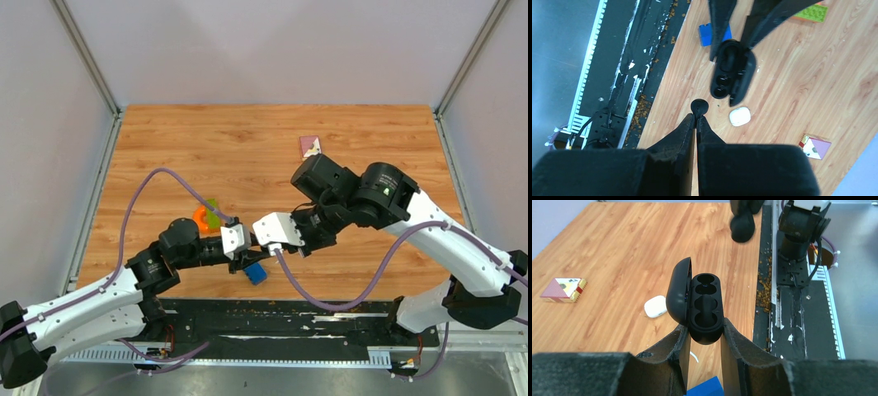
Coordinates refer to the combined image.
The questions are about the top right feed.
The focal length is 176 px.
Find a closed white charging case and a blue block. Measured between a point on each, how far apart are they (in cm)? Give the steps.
Closed white charging case: pixel (739, 116), depth: about 44.6 cm
Blue block: pixel (705, 36), depth: about 36.4 cm
Gap across the image: about 19.7 cm
Depth gap = 44.6 - 36.4 = 8.2 cm
Total distance = sqrt(gap across the image^2 + depth gap^2) = sqrt(19.7^2 + 8.2^2) = 21.3 cm
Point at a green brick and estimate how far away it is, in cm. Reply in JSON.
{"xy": [811, 12], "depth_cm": 38.8}
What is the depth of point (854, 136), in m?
0.564
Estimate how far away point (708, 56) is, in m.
0.409
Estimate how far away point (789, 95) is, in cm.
47.7
